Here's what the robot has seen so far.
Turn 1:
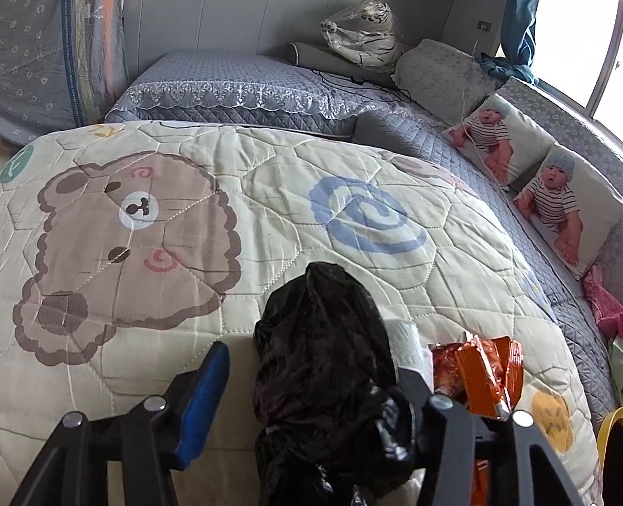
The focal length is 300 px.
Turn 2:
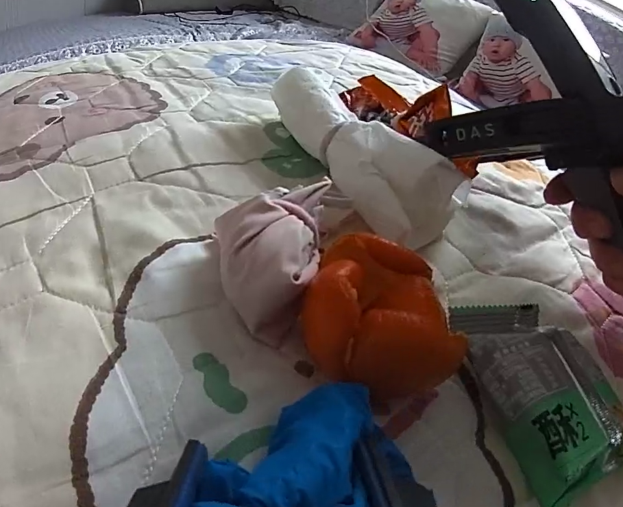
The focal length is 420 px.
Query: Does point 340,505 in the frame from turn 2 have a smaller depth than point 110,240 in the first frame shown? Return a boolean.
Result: true
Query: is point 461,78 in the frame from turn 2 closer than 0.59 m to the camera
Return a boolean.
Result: false
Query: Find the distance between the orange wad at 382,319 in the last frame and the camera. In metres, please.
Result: 0.125 m
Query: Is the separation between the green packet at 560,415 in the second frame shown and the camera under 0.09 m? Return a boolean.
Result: false
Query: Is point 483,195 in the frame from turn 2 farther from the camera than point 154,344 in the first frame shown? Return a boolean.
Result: true
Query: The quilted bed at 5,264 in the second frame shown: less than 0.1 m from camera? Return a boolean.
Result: false
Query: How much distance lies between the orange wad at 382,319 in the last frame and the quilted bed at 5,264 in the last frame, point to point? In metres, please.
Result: 0.170 m
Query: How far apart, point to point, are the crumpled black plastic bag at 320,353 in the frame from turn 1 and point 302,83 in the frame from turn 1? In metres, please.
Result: 1.310 m
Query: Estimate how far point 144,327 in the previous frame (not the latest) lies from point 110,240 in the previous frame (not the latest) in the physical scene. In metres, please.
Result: 0.083 m
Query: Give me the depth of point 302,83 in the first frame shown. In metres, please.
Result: 1.145 m
